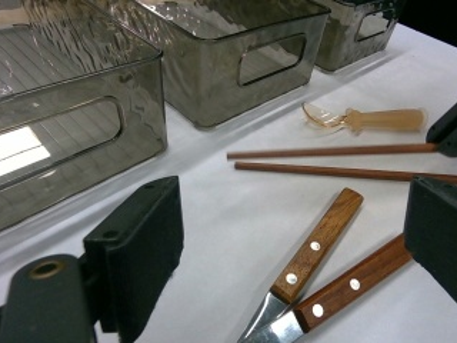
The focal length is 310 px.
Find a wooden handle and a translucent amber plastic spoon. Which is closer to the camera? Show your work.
Wooden handle: pixel (289, 282), depth ≈ 16.3 cm
Translucent amber plastic spoon: pixel (404, 119), depth ≈ 29.4 cm
Depths: 16.3 < 29.4
Answer: wooden handle
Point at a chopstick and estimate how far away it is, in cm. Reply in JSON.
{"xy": [353, 150], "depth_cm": 26.5}
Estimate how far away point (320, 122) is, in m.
0.29
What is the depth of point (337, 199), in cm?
21.2
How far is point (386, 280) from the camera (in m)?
0.18
